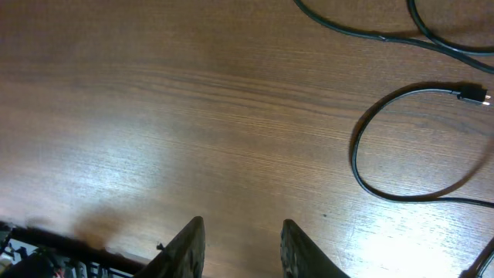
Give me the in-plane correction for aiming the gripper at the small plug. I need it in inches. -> Right: 9.1 inches, up: 0.3 inches.
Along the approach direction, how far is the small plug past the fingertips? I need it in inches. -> 7.1 inches.
